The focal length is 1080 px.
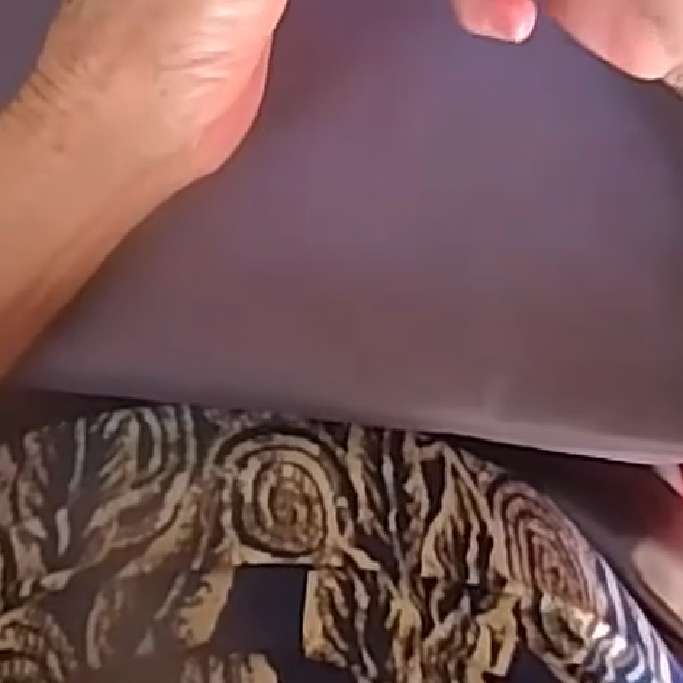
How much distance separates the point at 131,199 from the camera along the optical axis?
0.867 ft

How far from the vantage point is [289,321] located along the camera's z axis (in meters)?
0.32

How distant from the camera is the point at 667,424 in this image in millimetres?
335

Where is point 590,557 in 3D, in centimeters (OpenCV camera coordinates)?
(8.2, 7.0, 37.2)

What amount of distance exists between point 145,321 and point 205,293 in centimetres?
1.9

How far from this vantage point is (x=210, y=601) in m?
0.29

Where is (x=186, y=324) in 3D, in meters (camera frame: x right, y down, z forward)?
(-0.045, -0.006, 0.315)

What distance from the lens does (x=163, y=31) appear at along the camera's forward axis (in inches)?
9.14

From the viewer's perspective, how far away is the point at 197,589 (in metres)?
0.29

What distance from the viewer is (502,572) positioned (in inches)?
12.85

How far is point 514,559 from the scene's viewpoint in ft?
1.10

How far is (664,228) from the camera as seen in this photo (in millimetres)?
321

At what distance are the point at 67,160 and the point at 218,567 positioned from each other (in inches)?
4.64

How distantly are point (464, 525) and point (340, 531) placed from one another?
0.04 metres

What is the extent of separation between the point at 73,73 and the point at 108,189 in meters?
0.03

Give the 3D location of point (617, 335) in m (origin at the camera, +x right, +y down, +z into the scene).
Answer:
(0.082, -0.003, 0.328)
